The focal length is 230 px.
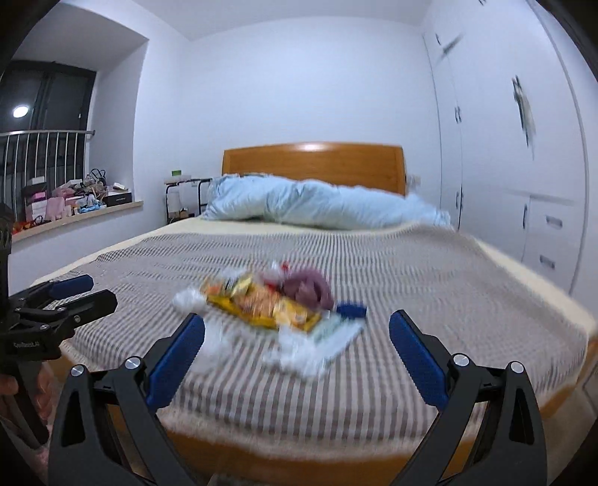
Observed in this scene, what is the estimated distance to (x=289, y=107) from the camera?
1.990 meters

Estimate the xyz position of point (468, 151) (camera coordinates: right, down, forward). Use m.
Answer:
(1.372, -0.773, 1.342)

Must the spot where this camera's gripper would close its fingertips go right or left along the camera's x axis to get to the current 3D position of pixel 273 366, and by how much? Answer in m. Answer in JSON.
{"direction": "left", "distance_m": 0.030}

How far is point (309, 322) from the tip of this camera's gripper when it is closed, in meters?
0.213

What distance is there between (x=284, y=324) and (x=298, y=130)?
7.012 ft

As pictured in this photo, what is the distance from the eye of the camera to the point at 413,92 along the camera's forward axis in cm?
174.5

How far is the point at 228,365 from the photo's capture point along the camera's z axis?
9.91 inches

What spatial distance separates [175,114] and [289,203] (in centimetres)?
188.7

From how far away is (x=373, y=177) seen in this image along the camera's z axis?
6.498ft

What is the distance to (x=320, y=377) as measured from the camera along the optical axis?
23.5cm

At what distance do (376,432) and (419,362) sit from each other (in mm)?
177

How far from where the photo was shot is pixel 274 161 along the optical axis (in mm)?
2085

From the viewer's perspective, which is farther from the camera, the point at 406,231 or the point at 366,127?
the point at 366,127

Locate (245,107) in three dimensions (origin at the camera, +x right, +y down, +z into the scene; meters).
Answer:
(-0.535, -1.453, 2.035)

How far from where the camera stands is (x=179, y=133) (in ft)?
6.793

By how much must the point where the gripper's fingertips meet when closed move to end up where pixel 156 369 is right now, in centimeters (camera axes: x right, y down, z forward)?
(-5.1, 0.7, -6.7)

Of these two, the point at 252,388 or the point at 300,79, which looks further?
the point at 300,79

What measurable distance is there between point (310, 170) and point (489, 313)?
76.61 inches

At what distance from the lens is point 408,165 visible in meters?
1.966

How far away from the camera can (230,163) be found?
2.146m

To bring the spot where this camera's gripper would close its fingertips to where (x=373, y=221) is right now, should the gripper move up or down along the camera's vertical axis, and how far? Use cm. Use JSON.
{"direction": "up", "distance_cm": 15.4}

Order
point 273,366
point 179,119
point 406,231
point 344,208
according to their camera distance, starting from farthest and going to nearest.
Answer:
1. point 179,119
2. point 344,208
3. point 406,231
4. point 273,366

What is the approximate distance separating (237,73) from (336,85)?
1085 mm

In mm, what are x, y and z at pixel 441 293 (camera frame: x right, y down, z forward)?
(315, 99, 424)

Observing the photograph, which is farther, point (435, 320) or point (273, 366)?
point (435, 320)

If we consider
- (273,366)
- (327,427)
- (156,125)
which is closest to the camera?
(327,427)

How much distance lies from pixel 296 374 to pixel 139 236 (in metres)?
1.166
